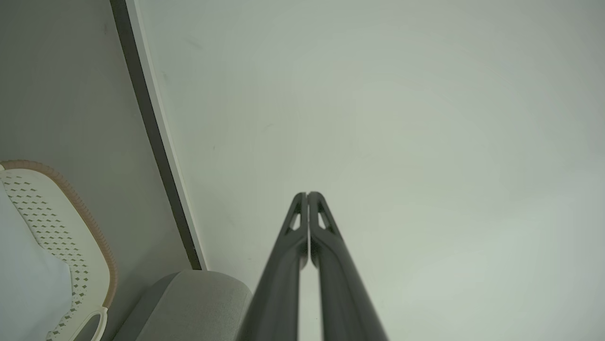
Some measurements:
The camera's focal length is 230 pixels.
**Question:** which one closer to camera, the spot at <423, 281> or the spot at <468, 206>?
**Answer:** The spot at <468, 206>

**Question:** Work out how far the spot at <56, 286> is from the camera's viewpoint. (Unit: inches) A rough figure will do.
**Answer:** 15 in

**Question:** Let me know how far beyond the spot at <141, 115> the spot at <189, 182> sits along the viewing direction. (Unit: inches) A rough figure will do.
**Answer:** 4 in

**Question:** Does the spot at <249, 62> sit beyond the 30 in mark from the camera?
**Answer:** No

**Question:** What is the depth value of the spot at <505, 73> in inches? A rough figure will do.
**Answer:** 23 in

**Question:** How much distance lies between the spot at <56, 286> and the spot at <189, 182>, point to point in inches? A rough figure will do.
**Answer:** 17 in

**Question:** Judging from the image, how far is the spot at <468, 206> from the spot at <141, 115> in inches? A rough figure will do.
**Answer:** 42 in

